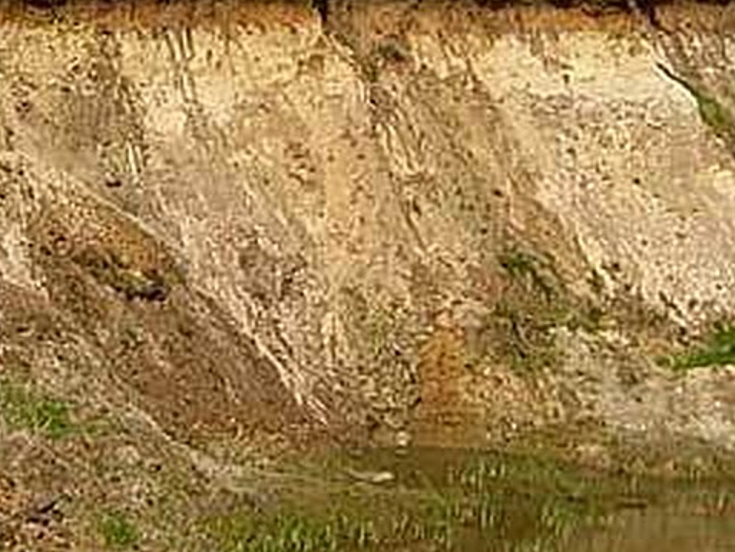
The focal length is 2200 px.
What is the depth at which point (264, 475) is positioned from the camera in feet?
69.0

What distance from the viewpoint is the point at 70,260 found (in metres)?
23.2

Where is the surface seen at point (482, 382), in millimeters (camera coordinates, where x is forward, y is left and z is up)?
(24418, -1250, -1157)

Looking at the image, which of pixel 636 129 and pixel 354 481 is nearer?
pixel 354 481

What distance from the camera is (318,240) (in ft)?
83.5

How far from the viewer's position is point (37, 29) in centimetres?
2497

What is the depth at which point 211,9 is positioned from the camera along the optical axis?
26.2 metres

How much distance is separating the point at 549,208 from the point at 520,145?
1.02 meters

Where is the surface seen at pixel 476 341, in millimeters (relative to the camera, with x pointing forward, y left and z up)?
(24857, -1211, -732)

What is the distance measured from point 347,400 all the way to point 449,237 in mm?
2863

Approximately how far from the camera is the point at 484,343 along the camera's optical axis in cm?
2485

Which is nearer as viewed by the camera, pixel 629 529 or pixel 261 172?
pixel 629 529

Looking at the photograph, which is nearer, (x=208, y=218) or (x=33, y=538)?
(x=33, y=538)

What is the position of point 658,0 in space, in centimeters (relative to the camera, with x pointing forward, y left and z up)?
(2913, -382, 363)

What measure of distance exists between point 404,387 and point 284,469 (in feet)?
10.6

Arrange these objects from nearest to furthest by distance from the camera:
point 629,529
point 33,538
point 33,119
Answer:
1. point 33,538
2. point 629,529
3. point 33,119

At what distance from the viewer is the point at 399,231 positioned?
25.8 m

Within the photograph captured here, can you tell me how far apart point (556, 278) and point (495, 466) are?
12.4 feet

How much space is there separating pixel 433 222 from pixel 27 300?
5606mm

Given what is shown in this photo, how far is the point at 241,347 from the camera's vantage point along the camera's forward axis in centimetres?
2367

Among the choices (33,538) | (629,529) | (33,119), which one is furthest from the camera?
(33,119)

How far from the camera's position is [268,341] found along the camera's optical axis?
2411 centimetres

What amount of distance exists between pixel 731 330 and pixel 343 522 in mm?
7181
